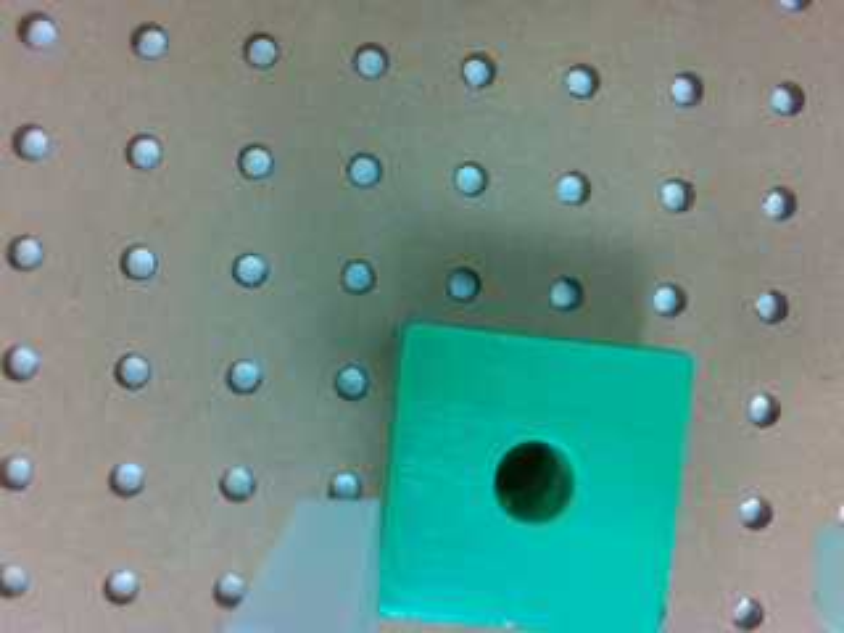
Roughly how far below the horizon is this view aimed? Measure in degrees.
around 86 degrees
